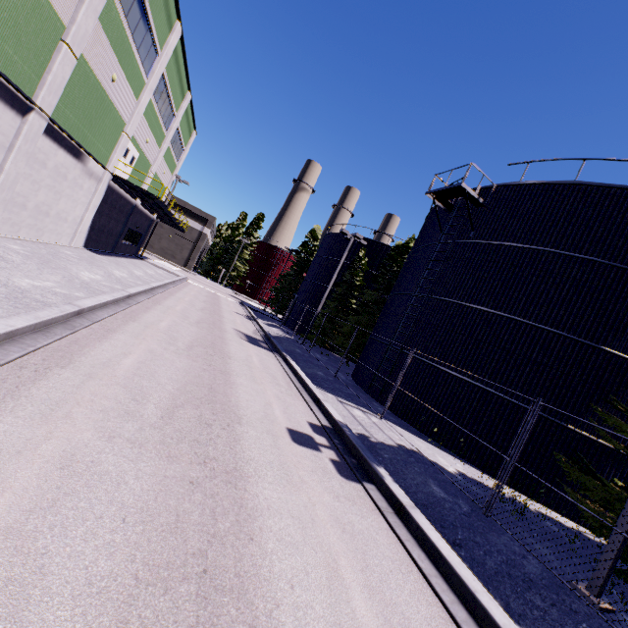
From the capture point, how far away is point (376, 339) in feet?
62.2

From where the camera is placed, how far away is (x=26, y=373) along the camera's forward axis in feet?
15.9

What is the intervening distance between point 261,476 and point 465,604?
10.9 feet

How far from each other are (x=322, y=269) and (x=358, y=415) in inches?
978

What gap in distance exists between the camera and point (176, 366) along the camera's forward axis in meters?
8.12

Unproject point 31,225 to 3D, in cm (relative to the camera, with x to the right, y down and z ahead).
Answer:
(-1308, -412, 1456)

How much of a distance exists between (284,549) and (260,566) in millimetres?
458

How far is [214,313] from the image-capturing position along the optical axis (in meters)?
20.7

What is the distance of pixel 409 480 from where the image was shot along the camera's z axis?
8016 millimetres

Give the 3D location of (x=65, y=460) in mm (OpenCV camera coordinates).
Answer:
(-2852, 1682, 3600)

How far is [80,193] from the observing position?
17.5 metres

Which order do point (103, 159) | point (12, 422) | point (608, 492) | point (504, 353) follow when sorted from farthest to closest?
point (103, 159) → point (504, 353) → point (608, 492) → point (12, 422)

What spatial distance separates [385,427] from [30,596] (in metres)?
10.7

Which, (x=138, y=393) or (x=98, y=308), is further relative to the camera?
(x=98, y=308)

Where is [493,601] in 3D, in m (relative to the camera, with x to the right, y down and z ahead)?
(2.43, 3.89, 4.26)

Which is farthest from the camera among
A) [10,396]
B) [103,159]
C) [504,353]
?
[103,159]

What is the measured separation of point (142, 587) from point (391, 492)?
15.7 ft

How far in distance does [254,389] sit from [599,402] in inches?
478

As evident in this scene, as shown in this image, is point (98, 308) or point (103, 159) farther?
point (103, 159)

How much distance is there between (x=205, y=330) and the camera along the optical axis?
14.2 meters

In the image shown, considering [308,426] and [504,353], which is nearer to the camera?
[308,426]

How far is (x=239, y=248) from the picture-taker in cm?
6512

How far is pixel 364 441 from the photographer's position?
385 inches
